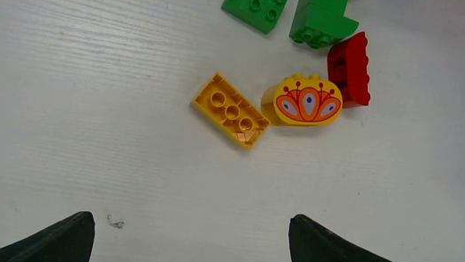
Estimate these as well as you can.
- A scan reads the image's pixels row by row starting from the bottom. Which does it reach first, the green rounded brick at [253, 2] or the red brick at [350, 70]?
= the red brick
- With a dark bar growing down from the image's top, would the yellow rounded brick at [306, 104] stay uncovered longer than the green block at [323, 17]?
= yes
- From the camera's view, which side of the orange flat brick at [229, 119] should I push, right or left, to slide it toward the green block at [323, 17]?
= left
- After a quarter turn clockwise of the image, which of the green rounded brick at [253, 2] or the red brick at [350, 70] lies closer to the right edge?
= the green rounded brick
- If the image were spun half a turn in its own plane, would the green block at [323, 17] lie to the left or right of the green rounded brick at [253, 2]?
= left
- If a pointer landed on the red brick at [350, 70] when it was meant for the green rounded brick at [253, 2], which direction would correct it, left or right?
= left
